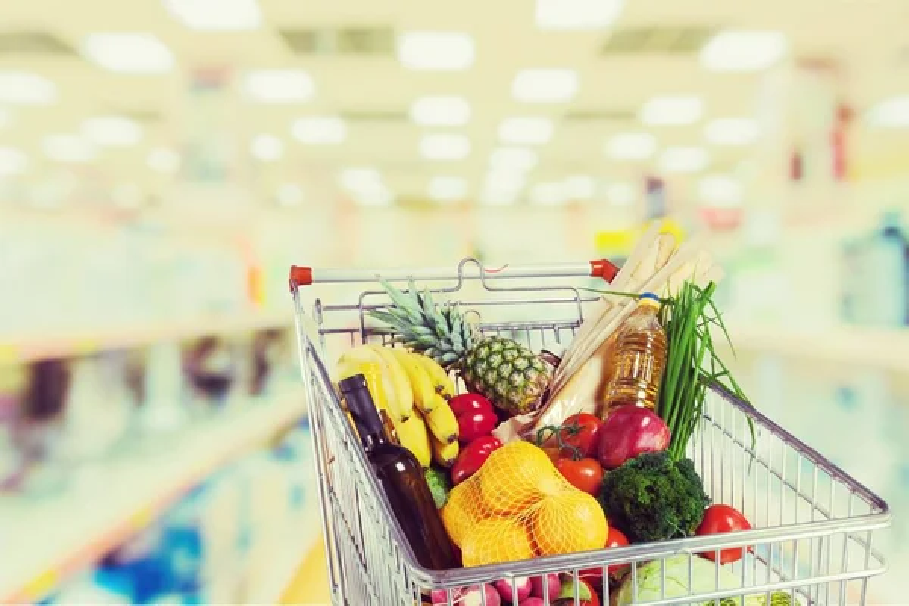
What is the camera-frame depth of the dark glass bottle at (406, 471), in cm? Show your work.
Opposite edges: (353, 375), (447, 569)
Real size parallel to the image plane ≈ 25.0 cm
Size in pixels = √((447 − 353)² + (569 − 375)²) = 216 px
Focal length ≈ 820 px
Distance = focal length × real size ÷ size in pixels = 820 × 25.0 ÷ 216 = 94.9 cm
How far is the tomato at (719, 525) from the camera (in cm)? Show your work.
Opposite edges: (722, 504), (722, 564)
Real size parallel to the image plane ≈ 7.2 cm
Size in pixels = 564 − 504 = 60 px
Distance = focal length × real size ÷ size in pixels = 820 × 7.2 ÷ 60 = 98.4 cm
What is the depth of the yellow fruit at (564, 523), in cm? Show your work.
Opposite edges: (530, 522), (607, 522)
Real size parallel to the image plane ≈ 8.1 cm
Size in pixels = 607 − 530 = 77 px
Distance = focal length × real size ÷ size in pixels = 820 × 8.1 ÷ 77 = 86.3 cm
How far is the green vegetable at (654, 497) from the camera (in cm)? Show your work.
Opposite edges: (598, 498), (709, 498)
Real size parallel to the image plane ≈ 12.5 cm
Size in pixels = 709 − 598 = 111 px
Distance = focal length × real size ÷ size in pixels = 820 × 12.5 ÷ 111 = 92.3 cm
